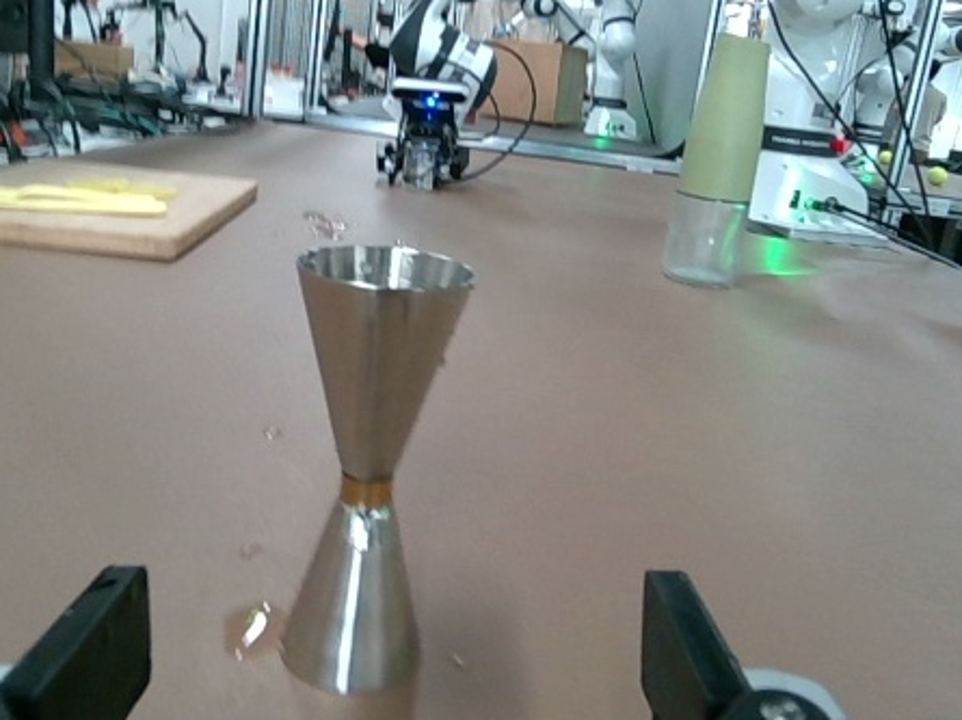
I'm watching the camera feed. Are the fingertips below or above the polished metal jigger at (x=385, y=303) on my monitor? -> Below
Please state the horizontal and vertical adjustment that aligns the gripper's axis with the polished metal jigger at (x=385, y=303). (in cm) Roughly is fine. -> Left: 1 cm, up: 5 cm
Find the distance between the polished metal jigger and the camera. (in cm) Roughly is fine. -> 20 cm
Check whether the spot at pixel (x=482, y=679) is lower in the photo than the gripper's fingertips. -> Yes
